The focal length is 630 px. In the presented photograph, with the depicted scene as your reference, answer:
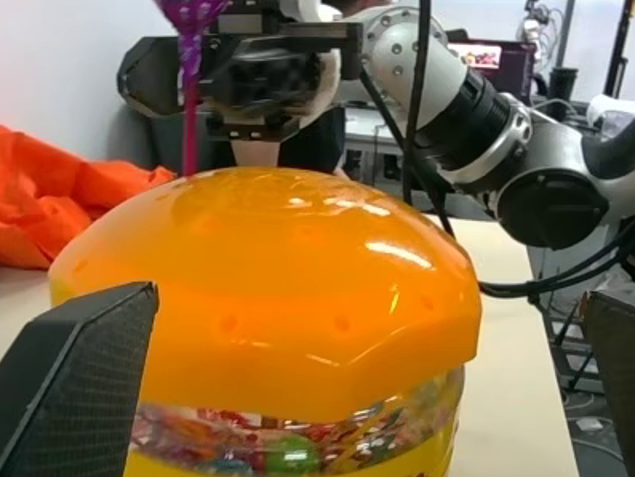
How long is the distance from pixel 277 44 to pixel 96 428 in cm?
17.7

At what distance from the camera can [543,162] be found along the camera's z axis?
375 mm

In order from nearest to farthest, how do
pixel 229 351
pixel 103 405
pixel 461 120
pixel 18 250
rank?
pixel 103 405 < pixel 229 351 < pixel 461 120 < pixel 18 250

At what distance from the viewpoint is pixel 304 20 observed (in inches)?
10.49

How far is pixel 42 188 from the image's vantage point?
33.23 inches

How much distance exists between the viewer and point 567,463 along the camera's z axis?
0.40 metres

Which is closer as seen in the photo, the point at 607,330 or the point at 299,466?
the point at 607,330

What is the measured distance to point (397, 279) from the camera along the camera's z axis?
18.0cm

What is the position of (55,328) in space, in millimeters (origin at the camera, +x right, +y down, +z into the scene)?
(-31, 11, 74)

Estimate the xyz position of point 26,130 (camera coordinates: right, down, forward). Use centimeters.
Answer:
(-42.9, -15.9, 93.7)

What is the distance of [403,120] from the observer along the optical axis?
0.38 metres

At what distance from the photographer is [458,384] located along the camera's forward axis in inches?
8.21

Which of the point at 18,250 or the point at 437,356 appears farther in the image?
the point at 18,250

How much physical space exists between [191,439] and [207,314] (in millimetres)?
36

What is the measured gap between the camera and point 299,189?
0.707ft

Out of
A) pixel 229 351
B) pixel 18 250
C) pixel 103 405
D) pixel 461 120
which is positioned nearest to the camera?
pixel 103 405

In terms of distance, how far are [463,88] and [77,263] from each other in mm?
253

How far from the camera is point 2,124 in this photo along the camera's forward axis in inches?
34.99

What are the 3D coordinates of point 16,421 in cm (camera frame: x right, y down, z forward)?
(-2.9, 1.8, 6.0)

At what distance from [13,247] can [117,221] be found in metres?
0.51

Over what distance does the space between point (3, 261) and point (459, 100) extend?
51.6cm

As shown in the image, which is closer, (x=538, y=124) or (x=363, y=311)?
(x=363, y=311)
